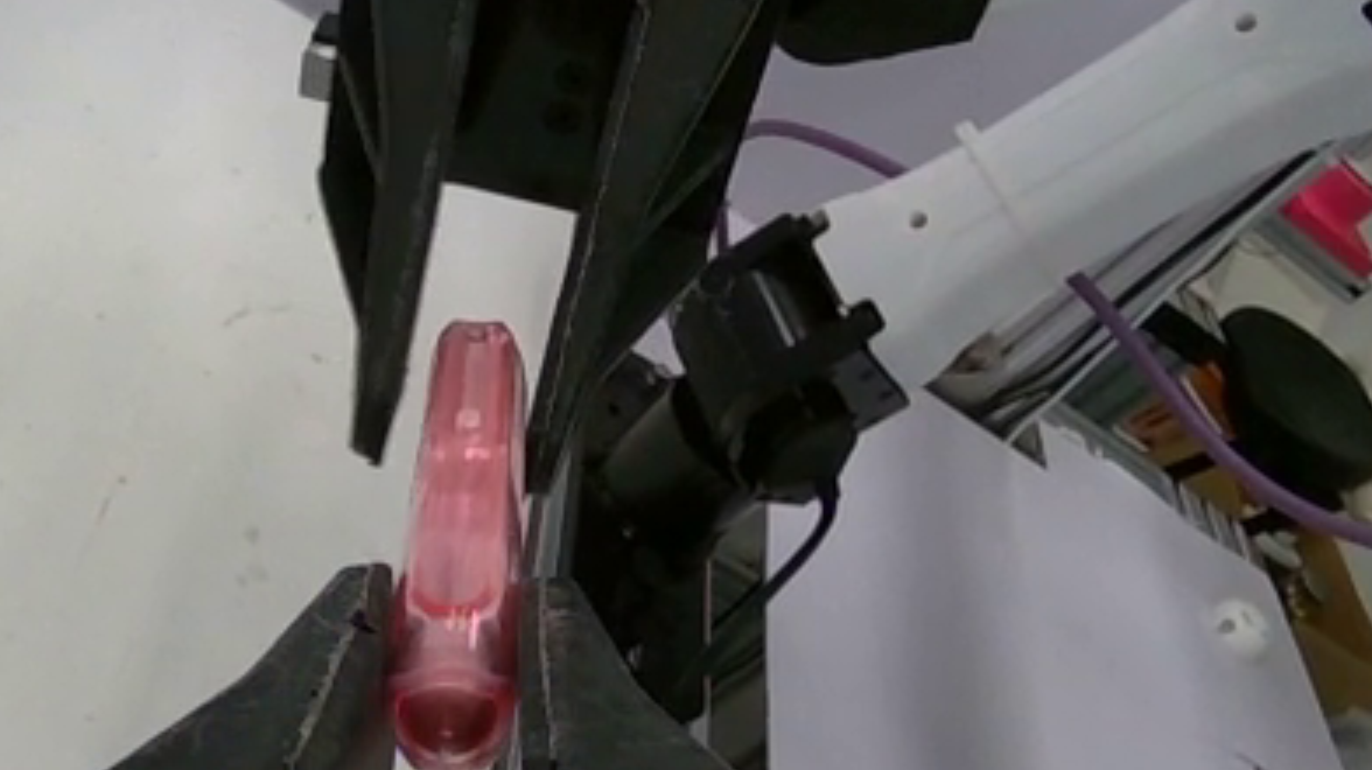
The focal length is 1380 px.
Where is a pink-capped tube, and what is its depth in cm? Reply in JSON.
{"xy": [453, 631], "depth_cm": 12.9}
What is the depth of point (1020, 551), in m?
0.805
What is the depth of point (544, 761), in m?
0.092
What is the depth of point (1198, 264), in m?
0.696
